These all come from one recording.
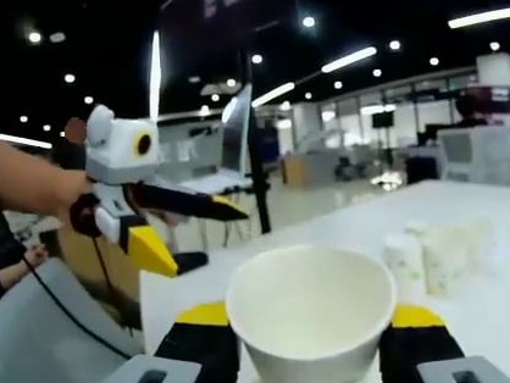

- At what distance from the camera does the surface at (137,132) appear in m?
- 0.25 m
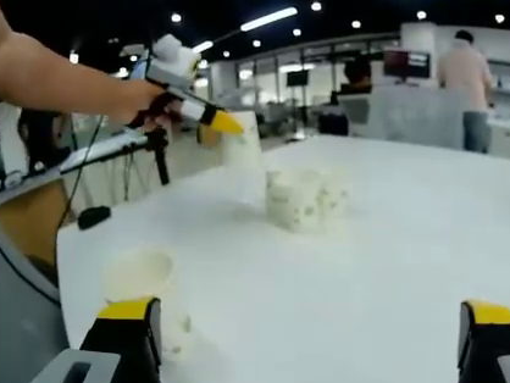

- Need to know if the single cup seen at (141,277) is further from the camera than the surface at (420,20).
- no
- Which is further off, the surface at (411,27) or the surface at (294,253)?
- the surface at (411,27)
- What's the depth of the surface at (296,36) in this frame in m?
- 5.40 m
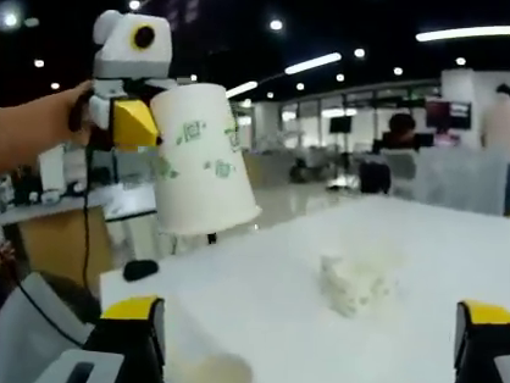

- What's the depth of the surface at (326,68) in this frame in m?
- 5.41 m
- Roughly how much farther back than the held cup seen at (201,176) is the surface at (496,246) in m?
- 0.34 m
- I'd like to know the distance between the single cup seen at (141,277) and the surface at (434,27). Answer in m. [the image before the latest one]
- 5.65 m
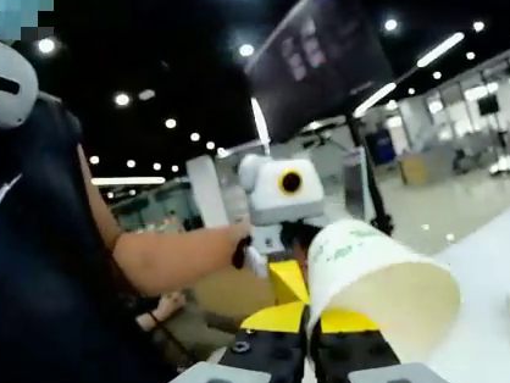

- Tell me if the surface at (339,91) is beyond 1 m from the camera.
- no
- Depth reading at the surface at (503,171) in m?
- 3.15 m
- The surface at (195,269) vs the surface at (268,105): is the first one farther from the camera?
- no
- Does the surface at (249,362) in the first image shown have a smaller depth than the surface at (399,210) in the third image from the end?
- yes
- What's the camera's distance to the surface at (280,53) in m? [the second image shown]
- 5.89 m
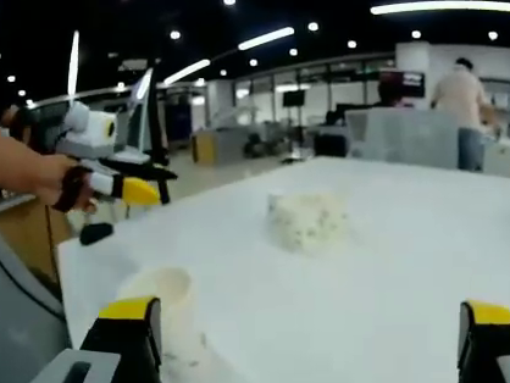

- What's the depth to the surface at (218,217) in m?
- 0.62 m
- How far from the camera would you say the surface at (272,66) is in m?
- 5.88 m
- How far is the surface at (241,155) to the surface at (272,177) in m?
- 5.03 m
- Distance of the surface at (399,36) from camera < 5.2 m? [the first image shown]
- yes
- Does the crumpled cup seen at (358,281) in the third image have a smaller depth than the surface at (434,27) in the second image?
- yes
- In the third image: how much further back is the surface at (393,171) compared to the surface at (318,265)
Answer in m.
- 1.51 m
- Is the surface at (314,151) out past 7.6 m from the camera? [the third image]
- no
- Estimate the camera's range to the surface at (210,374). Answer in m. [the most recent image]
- 0.21 m
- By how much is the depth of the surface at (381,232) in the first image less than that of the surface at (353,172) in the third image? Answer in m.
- 5.00 m
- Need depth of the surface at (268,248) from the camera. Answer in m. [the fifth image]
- 0.45 m
